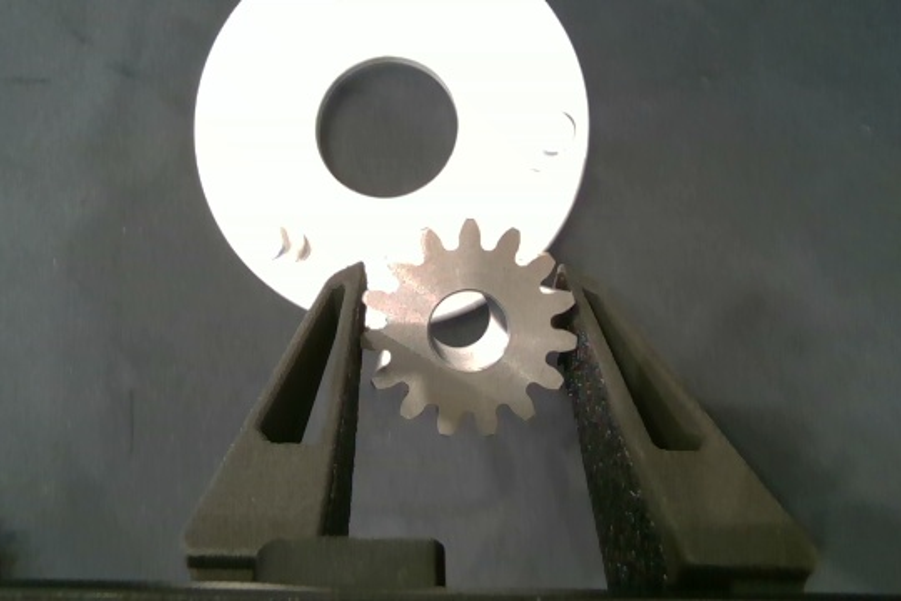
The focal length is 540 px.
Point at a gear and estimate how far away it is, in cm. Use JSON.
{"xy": [471, 378], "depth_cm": 10.3}
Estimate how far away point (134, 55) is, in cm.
20.3
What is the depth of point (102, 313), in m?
0.21
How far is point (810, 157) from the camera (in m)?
0.19
